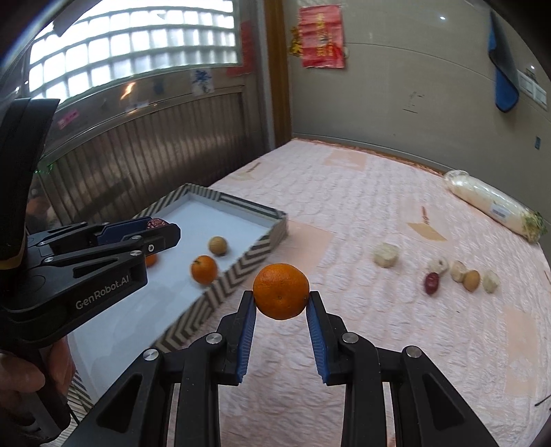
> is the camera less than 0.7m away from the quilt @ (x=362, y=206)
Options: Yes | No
Yes
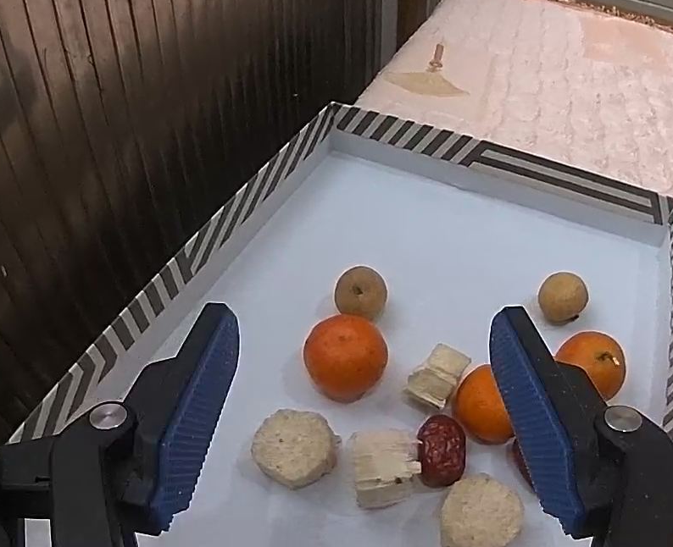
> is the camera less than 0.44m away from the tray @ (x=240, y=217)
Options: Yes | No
Yes
